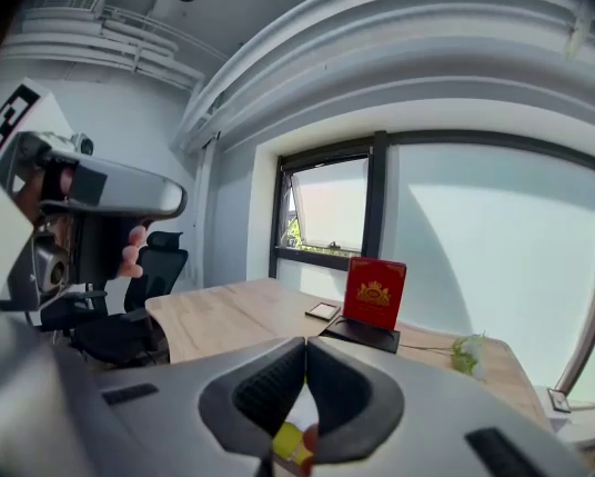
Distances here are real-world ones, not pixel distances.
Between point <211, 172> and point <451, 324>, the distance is 2.507 m.
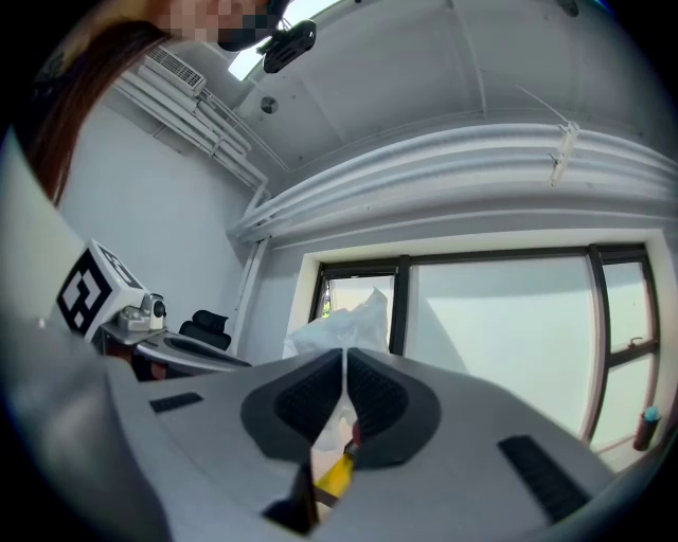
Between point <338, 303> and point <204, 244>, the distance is 1.745 m.
